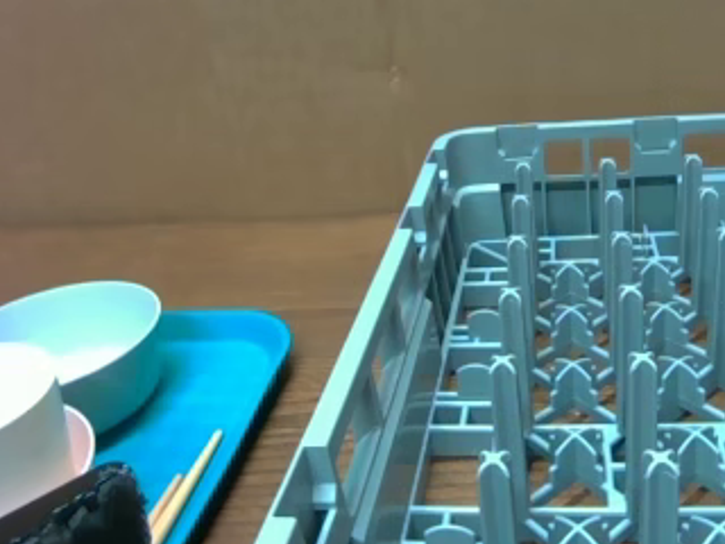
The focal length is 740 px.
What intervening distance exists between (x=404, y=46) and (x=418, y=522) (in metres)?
0.385

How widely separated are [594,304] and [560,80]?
7.96 inches

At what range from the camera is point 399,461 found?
31.4 cm

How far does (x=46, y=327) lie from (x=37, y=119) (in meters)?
0.281

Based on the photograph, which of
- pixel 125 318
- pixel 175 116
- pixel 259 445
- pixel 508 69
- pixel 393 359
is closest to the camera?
pixel 393 359

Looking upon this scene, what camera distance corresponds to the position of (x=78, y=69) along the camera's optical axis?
0.662 metres

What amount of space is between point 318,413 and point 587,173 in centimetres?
31.2

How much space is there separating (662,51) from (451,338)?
281mm

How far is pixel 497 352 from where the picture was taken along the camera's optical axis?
0.422 m

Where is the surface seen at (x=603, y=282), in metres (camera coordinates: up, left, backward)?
(-0.007, -0.158, -0.464)

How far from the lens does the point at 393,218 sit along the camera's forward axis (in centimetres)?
63.9

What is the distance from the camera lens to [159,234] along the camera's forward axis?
692 mm

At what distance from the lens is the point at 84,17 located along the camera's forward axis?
0.636m

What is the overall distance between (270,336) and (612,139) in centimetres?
25.7

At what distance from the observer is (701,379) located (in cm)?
35.9

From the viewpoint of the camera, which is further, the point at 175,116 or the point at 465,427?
the point at 175,116

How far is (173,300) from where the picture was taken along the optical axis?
57.4 cm

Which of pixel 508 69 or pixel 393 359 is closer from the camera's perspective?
pixel 393 359

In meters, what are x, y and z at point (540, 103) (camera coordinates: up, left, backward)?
(0.134, -0.142, -0.565)

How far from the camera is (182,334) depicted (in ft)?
1.657

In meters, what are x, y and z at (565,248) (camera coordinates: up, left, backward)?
(0.016, -0.142, -0.499)

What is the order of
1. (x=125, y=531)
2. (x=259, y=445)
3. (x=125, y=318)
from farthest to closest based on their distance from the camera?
1. (x=125, y=318)
2. (x=259, y=445)
3. (x=125, y=531)

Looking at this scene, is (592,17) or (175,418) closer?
(175,418)
